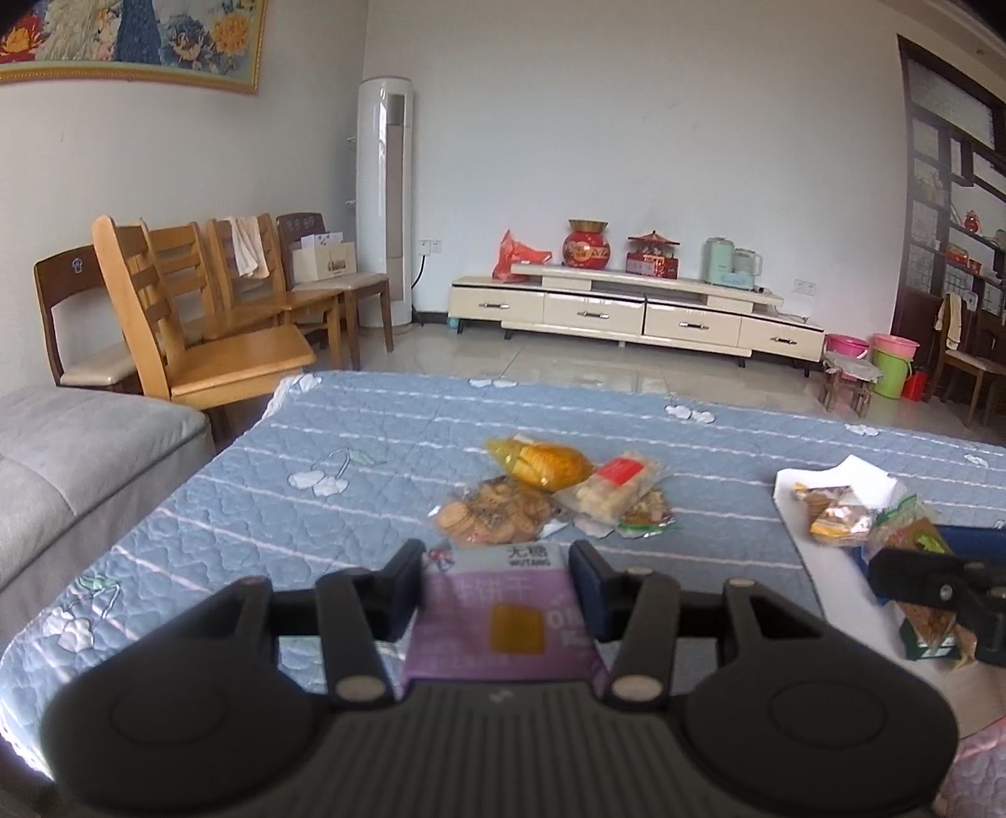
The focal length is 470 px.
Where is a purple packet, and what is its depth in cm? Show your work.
Position in the image: (499, 619)
Edge pixels: (419, 610), (581, 613)
Size in the image = √((581 − 419)² + (613 − 610)²) = 162 px
True size ≈ 4.0 cm
Distance from the camera = focal length × true size ÷ size in the image = 470 × 4.0 ÷ 162 = 11.6 cm
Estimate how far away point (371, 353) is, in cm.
239.1
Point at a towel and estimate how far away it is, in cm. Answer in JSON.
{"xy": [249, 246], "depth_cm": 171.7}
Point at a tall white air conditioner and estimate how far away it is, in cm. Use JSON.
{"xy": [385, 201], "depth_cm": 239.0}
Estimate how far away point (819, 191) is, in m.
2.04
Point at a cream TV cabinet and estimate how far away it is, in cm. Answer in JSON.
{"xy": [635, 314], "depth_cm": 244.1}
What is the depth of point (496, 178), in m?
2.48
